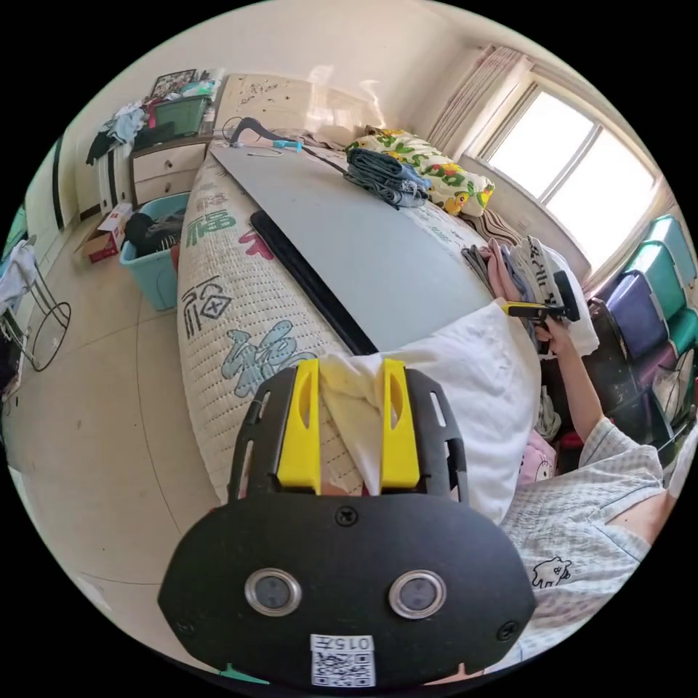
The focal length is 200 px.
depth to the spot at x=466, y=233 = 96.4 centimetres.
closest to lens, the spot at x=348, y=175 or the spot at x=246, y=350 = The spot at x=246, y=350.
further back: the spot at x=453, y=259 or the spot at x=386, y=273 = The spot at x=453, y=259.
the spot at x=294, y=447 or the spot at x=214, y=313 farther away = The spot at x=214, y=313.
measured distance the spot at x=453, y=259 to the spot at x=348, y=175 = 58.1 centimetres.
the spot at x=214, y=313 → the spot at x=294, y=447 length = 21.1 centimetres.
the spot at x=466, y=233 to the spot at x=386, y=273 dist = 104.7 centimetres.
